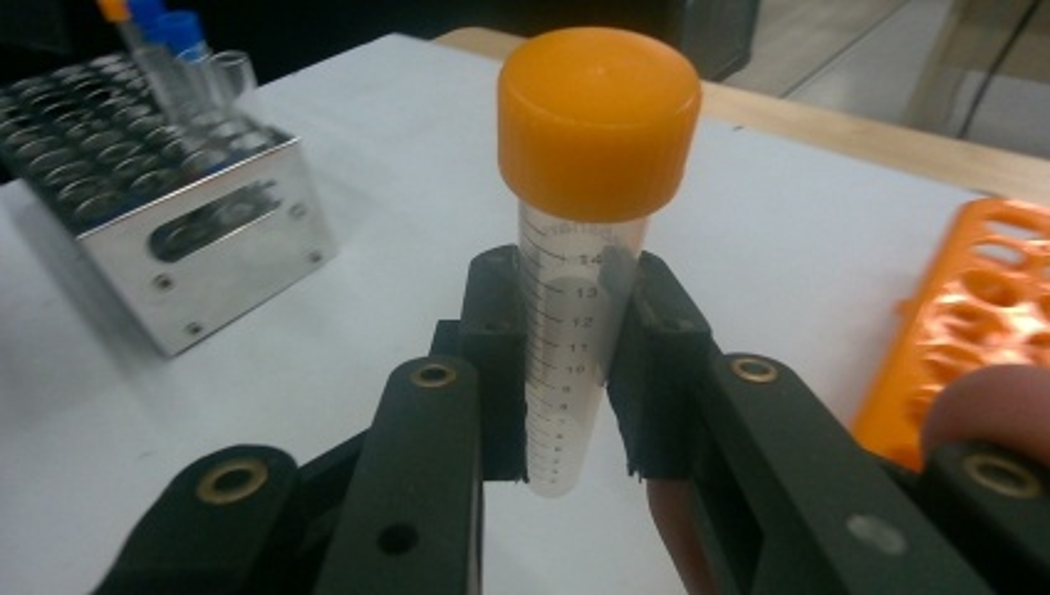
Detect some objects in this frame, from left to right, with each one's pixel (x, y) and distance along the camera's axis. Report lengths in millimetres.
- clear test tube: [182, 33]; 254 mm
- metal test tube rack: [196, 224]; 249 mm
- clear test tube: [234, 70]; 245 mm

